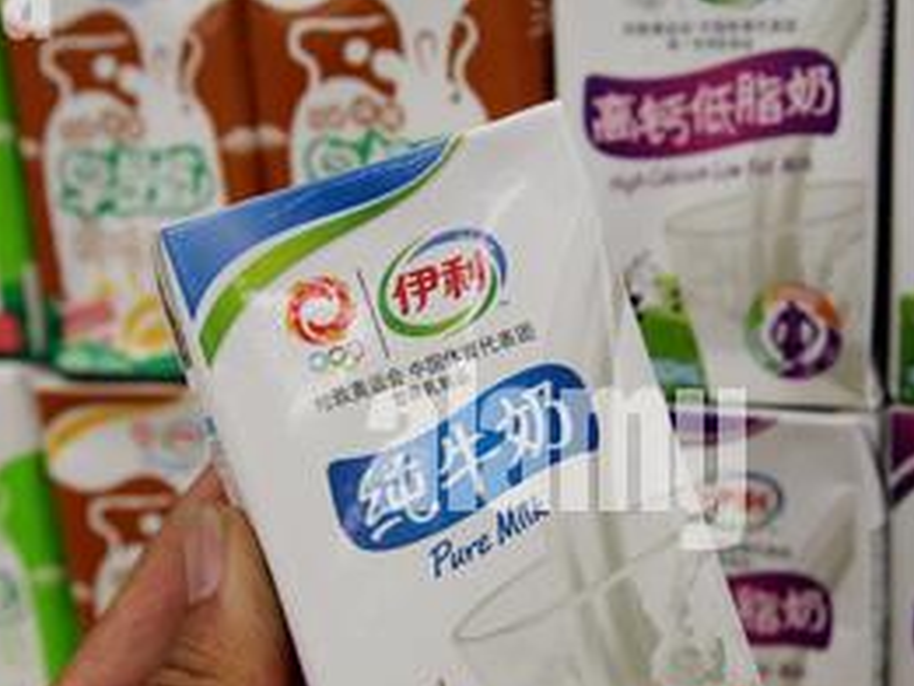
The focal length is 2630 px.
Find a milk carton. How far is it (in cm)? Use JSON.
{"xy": [471, 505], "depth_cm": 43.0}
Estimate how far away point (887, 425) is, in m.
0.53
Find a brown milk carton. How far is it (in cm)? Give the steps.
Position in the image: (117, 477)
Edges: (85, 628), (134, 386)
Size in pixels = √((134 - 85)² + (628 - 386)²) = 247 px
Actual size ≈ 5.5 cm
Distance from the camera = focal length · actual size / size in pixels = 2630 · 5.5 / 247 = 58.6 cm
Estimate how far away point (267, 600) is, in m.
0.43
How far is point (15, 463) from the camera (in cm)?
60.2
